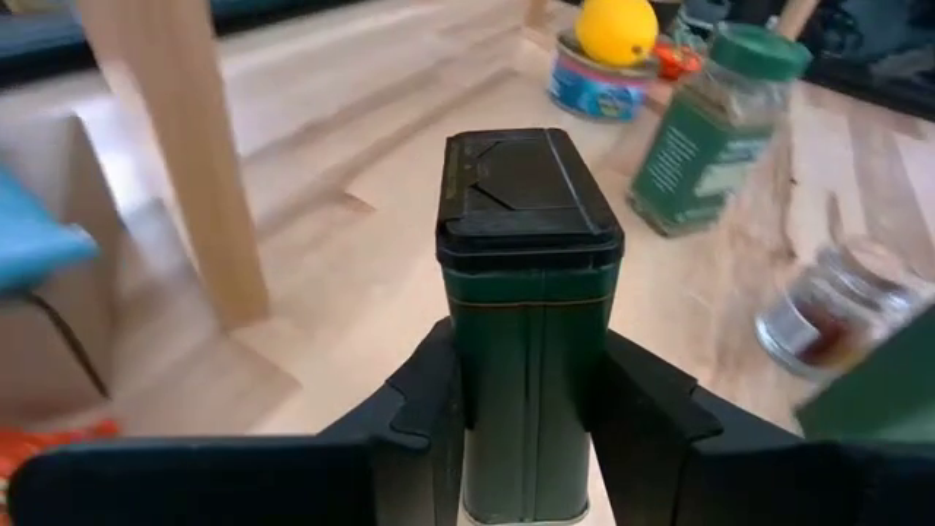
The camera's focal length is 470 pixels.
* **the green-lidded jar at 725,111 depth value:** 8.9 in
* **grip width for the green-lidded jar at 725,111:** 2.1 in
